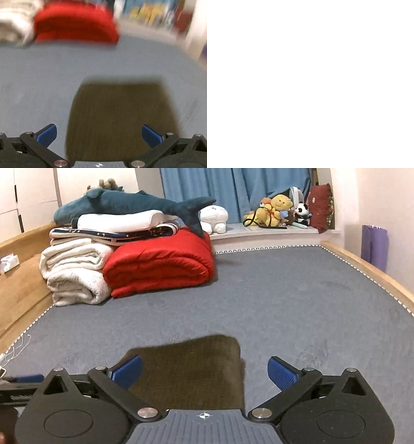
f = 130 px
1. Identify whichever of the brown corduroy pants seen at x=119, y=117 and the grey mattress seen at x=15, y=85 lies farther from the camera.
The grey mattress
2. Estimate the camera's range to the spot at x=85, y=32. Measure in cm.
79.0 cm
3. Which is the far one, the spot at x=100, y=89 or the spot at x=203, y=41?
The spot at x=203, y=41
4. The spot at x=107, y=145 and the spot at x=36, y=79: which is further from the camera?
The spot at x=36, y=79
5. What's the z-distance of the spot at x=125, y=8 from the camera in cm?
168.1 cm
6. distance camera the spot at x=126, y=68
Measure in cm.
65.3 cm
7. If you stretched a string from the spot at x=203, y=41 straight to the grey mattress seen at x=15, y=85, how long would it be in cm?
184.9 cm
